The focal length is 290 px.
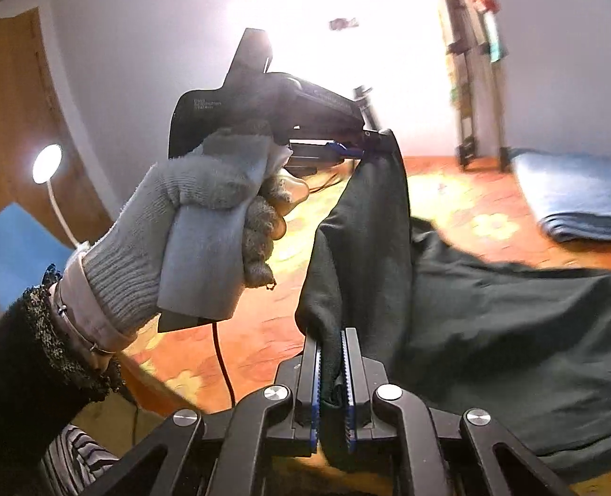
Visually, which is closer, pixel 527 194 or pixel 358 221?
pixel 358 221

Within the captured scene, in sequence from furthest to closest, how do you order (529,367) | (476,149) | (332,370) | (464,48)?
(476,149) > (464,48) > (529,367) > (332,370)

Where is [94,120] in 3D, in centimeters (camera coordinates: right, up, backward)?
(-119.3, 73.2, -120.4)

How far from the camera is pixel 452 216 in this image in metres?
0.39

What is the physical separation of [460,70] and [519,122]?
18.0cm

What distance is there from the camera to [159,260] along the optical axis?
14.0 centimetres

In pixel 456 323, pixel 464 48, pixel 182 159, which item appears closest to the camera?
pixel 182 159

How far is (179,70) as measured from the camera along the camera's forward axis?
0.78 m

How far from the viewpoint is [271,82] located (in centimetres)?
14.3

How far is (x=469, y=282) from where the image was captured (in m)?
0.25

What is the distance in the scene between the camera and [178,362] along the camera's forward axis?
0.33 meters

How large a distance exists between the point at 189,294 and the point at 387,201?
14.2cm

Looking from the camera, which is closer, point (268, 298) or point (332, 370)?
point (332, 370)

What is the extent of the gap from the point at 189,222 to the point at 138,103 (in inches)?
47.78

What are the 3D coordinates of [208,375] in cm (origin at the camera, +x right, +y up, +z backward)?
(-11.3, -14.3, -29.8)

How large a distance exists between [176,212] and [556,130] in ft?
2.26

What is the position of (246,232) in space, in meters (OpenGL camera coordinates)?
(-0.032, 0.009, -0.156)

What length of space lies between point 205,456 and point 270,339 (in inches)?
9.90

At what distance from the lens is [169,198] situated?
0.458ft

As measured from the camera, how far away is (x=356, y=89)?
1.674 ft

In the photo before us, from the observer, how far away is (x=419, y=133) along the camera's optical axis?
1.934ft

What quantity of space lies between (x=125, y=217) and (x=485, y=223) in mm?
411

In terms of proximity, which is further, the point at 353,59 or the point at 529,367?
the point at 353,59
